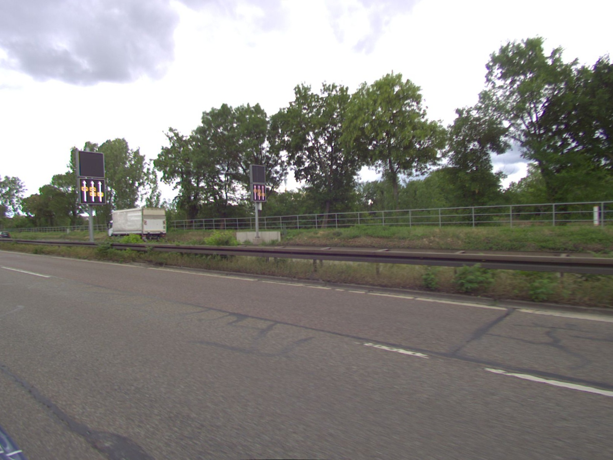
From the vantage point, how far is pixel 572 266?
7369 mm

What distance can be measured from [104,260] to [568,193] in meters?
27.1

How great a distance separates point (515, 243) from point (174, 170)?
38.2 m

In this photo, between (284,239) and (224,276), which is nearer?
(224,276)

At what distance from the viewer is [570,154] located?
78.4 ft

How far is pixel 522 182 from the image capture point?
27.3 metres

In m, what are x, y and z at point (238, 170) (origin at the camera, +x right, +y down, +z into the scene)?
(-8.86, -7.61, 49.58)

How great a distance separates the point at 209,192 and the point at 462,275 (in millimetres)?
38677

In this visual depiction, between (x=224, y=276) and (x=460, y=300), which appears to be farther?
(x=224, y=276)

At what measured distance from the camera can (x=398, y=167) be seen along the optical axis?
113 feet

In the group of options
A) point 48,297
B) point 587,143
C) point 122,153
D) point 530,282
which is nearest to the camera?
point 530,282

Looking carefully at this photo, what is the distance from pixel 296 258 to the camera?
1135cm

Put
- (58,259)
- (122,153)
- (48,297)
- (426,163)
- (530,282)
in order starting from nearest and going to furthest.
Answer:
(530,282), (48,297), (58,259), (426,163), (122,153)

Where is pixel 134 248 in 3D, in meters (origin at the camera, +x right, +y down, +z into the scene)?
(-8.05, 0.86, 17.46)

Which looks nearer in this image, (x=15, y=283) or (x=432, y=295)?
(x=432, y=295)

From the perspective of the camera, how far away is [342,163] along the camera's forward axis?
38255 mm

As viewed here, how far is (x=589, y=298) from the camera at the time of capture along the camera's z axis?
7.02 metres

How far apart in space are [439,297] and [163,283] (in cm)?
769

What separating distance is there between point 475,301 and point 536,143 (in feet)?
64.4

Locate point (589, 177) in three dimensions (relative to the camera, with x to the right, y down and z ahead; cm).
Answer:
(1643, -299, 2319)

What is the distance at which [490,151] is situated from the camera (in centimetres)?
2836

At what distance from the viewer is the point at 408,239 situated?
24.5 m

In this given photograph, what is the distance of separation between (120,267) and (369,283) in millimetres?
11953
